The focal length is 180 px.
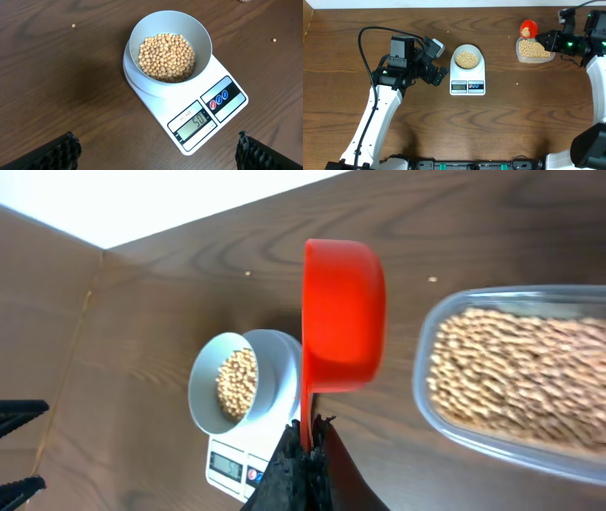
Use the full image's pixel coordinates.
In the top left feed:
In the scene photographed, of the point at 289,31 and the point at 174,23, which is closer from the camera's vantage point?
the point at 174,23

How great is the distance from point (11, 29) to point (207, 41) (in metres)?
0.36

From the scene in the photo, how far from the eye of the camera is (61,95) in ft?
1.02

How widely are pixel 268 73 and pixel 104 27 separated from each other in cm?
33.5

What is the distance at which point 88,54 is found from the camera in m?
0.34

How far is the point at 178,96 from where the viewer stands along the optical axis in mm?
290

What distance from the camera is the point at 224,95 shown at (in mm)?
298

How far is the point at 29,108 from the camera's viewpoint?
302 mm

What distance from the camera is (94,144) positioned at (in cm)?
28.7

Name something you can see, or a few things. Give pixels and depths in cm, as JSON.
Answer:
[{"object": "scale", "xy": [202, 113], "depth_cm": 28.7}, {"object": "bowl", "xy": [202, 35], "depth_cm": 26.7}]

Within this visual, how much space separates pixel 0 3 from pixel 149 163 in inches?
16.65

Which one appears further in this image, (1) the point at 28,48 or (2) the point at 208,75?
(1) the point at 28,48

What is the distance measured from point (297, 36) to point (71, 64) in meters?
0.47

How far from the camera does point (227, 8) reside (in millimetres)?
377

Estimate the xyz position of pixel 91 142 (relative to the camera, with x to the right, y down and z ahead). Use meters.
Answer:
(-0.097, 0.092, 0.288)

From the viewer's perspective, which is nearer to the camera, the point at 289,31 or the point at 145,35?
the point at 145,35

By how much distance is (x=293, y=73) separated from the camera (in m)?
0.33

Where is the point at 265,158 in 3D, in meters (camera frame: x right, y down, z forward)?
(0.050, 0.032, 0.075)
